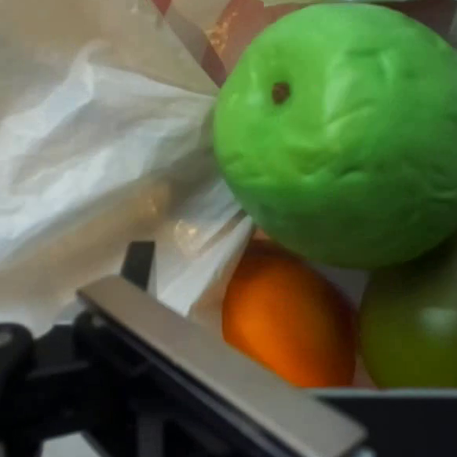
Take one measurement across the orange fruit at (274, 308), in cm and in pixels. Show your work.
Actual span ≈ 5.3 cm
Endpoints: (230, 280), (355, 359)
Apparent span = √((355 - 230)² + (359 - 280)²) = 148 px
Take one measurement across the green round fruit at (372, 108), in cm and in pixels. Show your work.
Actual span ≈ 7.0 cm
Endpoints: (286, 248), (424, 25)
Apparent span = √((424 - 286)² + (248 - 25)²) = 262 px
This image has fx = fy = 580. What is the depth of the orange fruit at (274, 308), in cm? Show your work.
Depth = focal length × actual span / apparent span = 580 × 5.3 / 148 = 20.8 cm
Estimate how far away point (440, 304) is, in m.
0.172
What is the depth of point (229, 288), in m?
0.210
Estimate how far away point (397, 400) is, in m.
0.092
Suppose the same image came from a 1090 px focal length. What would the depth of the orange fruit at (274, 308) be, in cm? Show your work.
Depth = focal length × actual span / apparent span = 1090 × 5.3 / 148 = 39.0 cm
